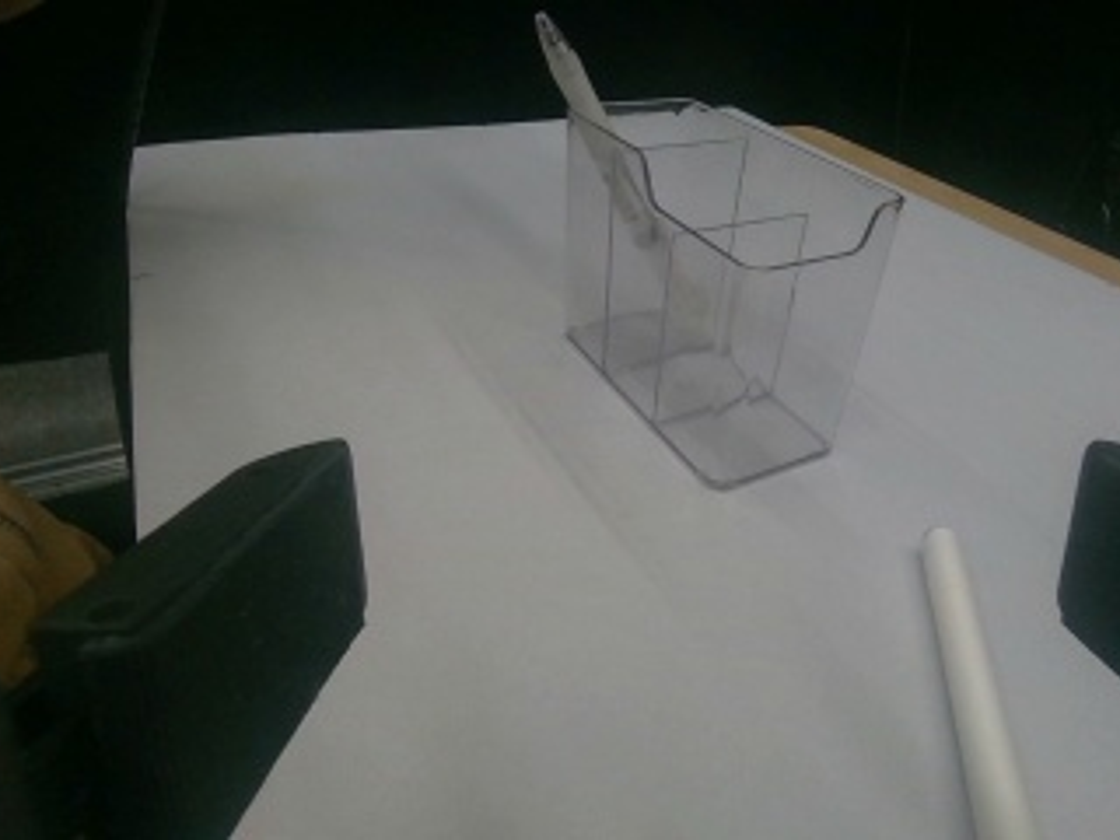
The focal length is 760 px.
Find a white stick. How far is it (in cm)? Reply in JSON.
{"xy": [988, 757], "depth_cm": 18.7}
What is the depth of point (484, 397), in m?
0.309
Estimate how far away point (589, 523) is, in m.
0.255
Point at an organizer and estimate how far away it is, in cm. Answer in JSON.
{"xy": [670, 285], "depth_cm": 25.8}
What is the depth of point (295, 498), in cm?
7.2
